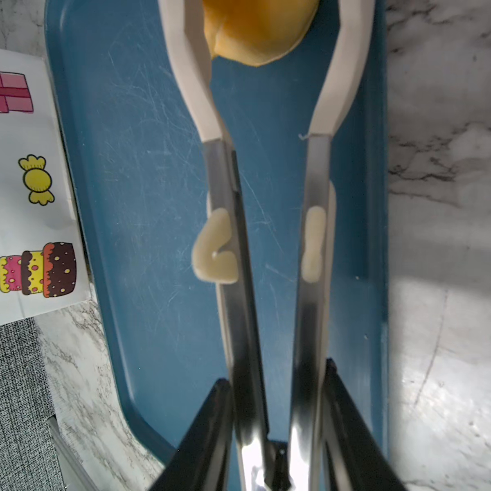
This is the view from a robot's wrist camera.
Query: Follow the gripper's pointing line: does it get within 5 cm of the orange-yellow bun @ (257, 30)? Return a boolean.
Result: false
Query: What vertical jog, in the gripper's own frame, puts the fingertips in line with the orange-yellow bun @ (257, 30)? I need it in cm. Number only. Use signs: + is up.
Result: 10.6
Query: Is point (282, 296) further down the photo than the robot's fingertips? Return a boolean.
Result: false
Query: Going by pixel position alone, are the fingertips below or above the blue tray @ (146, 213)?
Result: below
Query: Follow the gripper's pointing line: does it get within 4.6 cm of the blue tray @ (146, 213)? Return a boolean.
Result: false
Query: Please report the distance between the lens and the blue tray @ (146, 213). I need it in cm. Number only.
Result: 20.4
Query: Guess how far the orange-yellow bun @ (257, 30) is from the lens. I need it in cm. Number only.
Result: 9.9
